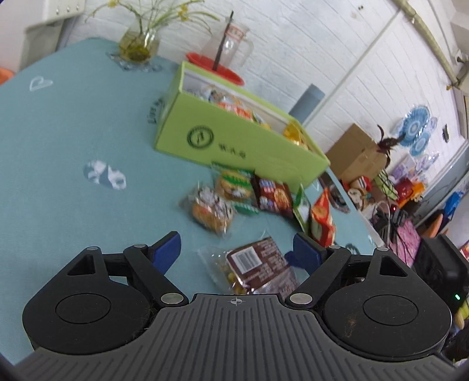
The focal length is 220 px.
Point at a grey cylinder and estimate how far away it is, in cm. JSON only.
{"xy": [307, 99], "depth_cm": 62.8}
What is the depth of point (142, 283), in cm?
6.8
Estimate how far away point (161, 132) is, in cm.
26.0
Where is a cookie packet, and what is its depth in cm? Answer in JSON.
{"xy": [211, 208], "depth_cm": 22.7}
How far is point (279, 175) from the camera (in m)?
0.36
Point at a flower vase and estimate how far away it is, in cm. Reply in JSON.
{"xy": [137, 44], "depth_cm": 42.0}
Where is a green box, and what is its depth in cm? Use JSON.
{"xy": [234, 140], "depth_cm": 29.5}
